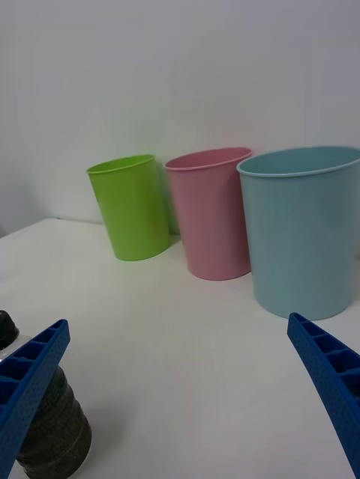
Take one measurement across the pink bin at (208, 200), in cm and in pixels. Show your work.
Real size ≈ 26.4 cm
Edges: (208, 150), (208, 279)
Size in the image = 279 - 150 = 129 px
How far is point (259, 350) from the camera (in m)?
0.398
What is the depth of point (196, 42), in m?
0.550
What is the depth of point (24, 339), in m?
0.267
